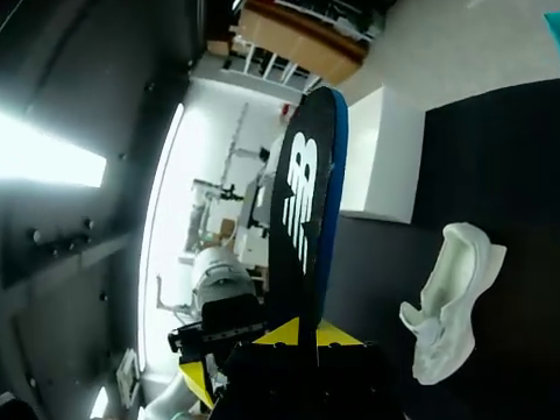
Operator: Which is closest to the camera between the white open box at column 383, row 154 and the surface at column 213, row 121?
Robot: The white open box at column 383, row 154
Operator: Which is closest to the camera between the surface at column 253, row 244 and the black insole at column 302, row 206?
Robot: The black insole at column 302, row 206
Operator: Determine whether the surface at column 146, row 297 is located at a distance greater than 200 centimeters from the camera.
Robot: Yes
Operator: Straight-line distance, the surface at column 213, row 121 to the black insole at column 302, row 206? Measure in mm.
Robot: 5187 millimeters
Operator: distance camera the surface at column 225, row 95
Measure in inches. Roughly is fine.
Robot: 188 inches
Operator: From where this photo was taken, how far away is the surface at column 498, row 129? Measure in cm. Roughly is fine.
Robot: 31 centimeters
